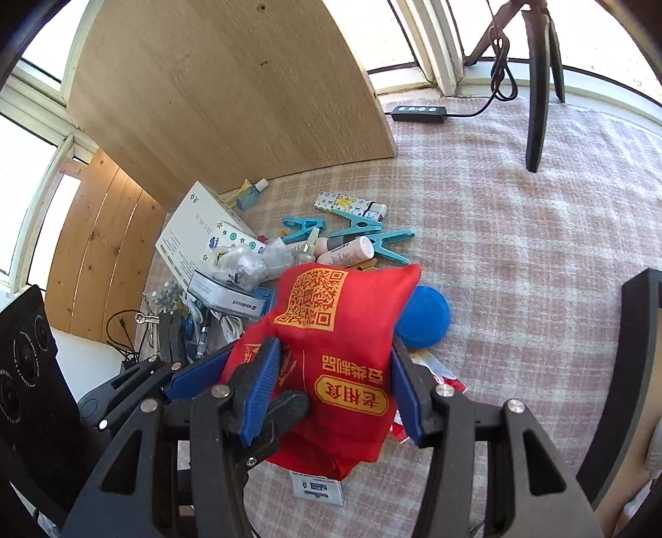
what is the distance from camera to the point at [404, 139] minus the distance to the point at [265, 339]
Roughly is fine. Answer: 14 cm
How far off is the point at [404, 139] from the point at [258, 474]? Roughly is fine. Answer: 41 cm
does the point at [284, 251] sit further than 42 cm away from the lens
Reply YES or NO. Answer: NO
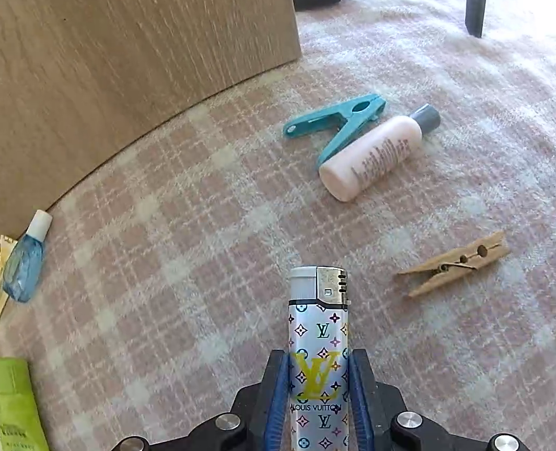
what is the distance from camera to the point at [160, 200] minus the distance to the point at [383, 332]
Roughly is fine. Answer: 3 cm
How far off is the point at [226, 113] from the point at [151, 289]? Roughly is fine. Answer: 9 cm
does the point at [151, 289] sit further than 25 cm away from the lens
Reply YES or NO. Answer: NO
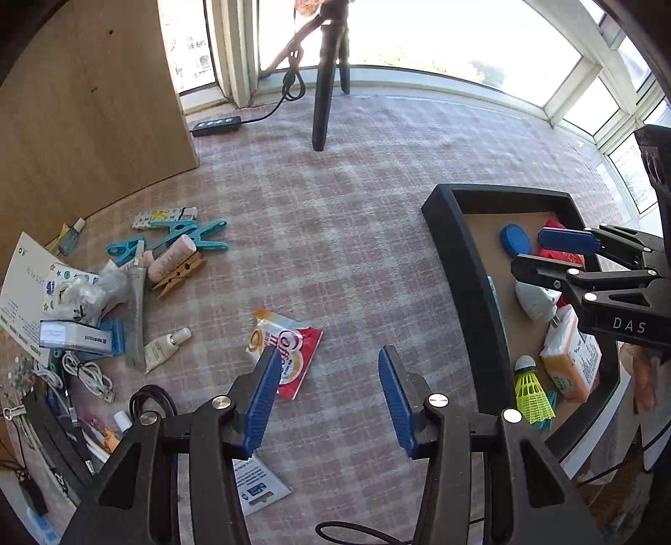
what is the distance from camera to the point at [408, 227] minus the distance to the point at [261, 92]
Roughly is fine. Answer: -4 cm
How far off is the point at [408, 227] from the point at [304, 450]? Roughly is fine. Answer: 21 cm
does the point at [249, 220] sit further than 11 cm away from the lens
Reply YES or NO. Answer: YES
